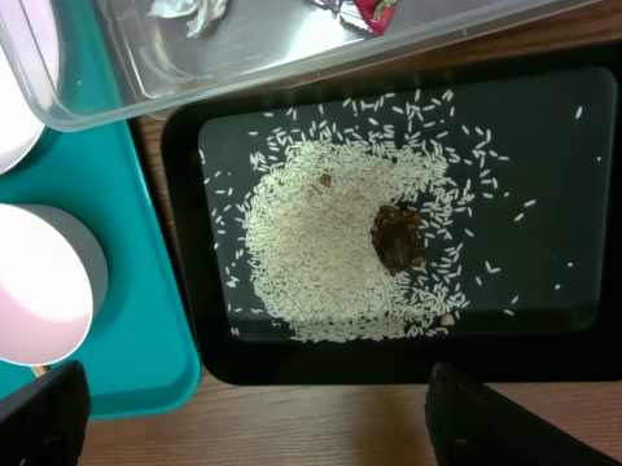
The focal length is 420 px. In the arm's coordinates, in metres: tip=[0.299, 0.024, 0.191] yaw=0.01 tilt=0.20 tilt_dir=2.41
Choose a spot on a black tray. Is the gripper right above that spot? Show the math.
Black tray: at (600, 342)
Spot straight below the gripper: (300, 200)
Gap right in the picture ≈ 0.194 m
Gap up in the picture ≈ -0.082 m
Picture right, in the arm's axes = (cos(yaw), sin(yaw)) = (cos(0.01), sin(0.01)) = (1.000, 0.010)
Picture up, in the arm's axes = (-sin(yaw), cos(yaw)) = (-0.010, 1.000)
Move = gap right × picture right + gap up × picture up = 0.194 × (1.000, 0.010) + (-0.082) × (-0.010, 1.000) = (0.195, -0.080) m
Goal = tip + move = (0.299, 0.024) + (0.195, -0.080) = (0.494, -0.056) m
Length of the move = √(0.195² + (-0.080)²) = 0.211 m
Lined up (within 0.02 m)? 0.211 ≥ 0.02, so no
